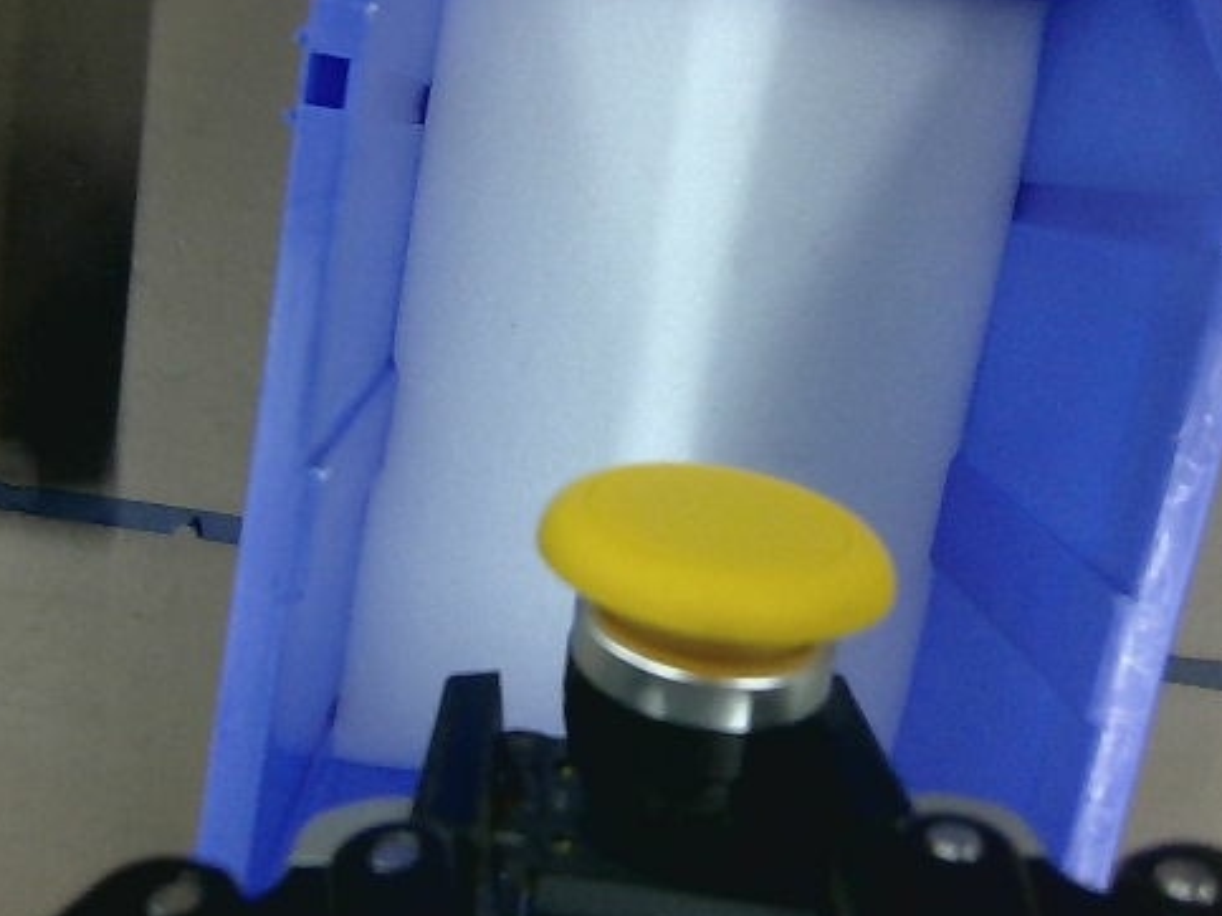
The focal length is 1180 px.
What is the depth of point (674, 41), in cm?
33.9
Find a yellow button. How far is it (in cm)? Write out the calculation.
Location: (729, 560)
Edge pixels: (541, 547), (892, 572)
Apparent span = √((892 − 541)² + (572 − 547)²) = 352 px
Actual span ≈ 4.4 cm
Distance = focal length × actual span / apparent span = 1180 × 4.4 / 352 = 14.8 cm
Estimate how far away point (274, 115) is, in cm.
37.3
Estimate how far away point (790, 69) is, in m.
0.340
